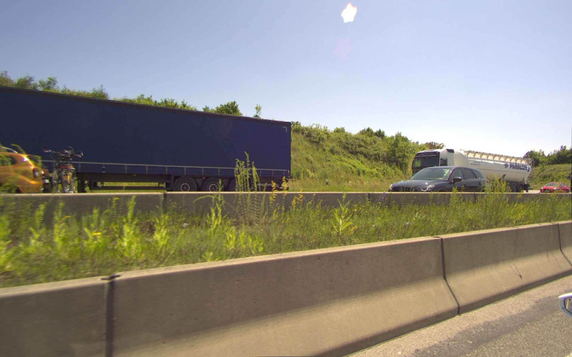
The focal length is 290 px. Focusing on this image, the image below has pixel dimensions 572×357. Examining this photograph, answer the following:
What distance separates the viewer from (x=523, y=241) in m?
4.78

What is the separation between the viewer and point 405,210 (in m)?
5.22

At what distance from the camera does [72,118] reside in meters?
11.3

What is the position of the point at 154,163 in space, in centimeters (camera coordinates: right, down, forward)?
(-580, -72, 1275)

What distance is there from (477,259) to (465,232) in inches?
17.4

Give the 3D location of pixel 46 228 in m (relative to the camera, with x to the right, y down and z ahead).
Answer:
(-2.04, 0.39, 2.48)

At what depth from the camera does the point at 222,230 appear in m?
3.14

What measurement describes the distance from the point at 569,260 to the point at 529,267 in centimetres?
157

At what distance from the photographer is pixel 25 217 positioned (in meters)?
2.43

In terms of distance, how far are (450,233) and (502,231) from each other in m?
1.35

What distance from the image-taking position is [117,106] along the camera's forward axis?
12.1m

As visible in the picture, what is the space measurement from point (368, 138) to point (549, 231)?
132 feet

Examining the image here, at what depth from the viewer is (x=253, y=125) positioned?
1511cm

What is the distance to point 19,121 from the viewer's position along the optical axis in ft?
34.5

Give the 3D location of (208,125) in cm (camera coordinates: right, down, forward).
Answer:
(-379, -252, 1396)

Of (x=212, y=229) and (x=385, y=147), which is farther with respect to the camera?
(x=385, y=147)

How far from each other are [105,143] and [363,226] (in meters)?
11.7

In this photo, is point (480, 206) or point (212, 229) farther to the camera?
point (480, 206)

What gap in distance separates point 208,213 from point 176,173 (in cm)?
1043

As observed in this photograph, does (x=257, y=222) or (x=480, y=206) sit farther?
(x=480, y=206)

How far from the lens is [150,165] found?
12.7m

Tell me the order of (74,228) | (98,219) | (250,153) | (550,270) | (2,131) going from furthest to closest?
(250,153) > (2,131) > (550,270) > (98,219) > (74,228)

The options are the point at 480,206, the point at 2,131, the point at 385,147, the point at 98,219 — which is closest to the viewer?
the point at 98,219
